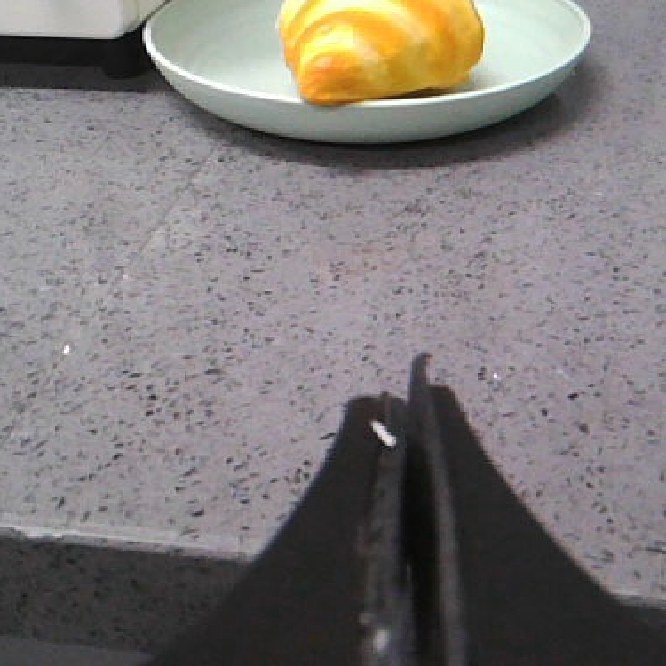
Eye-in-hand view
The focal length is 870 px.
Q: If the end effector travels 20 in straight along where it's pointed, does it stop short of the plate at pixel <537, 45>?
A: No.
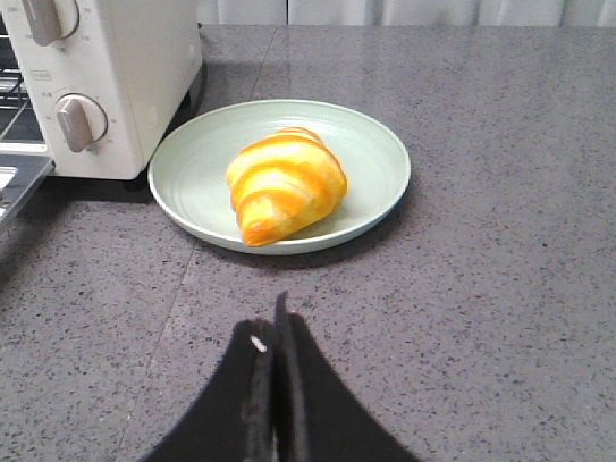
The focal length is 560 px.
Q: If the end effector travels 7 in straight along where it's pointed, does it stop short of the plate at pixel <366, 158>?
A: Yes.
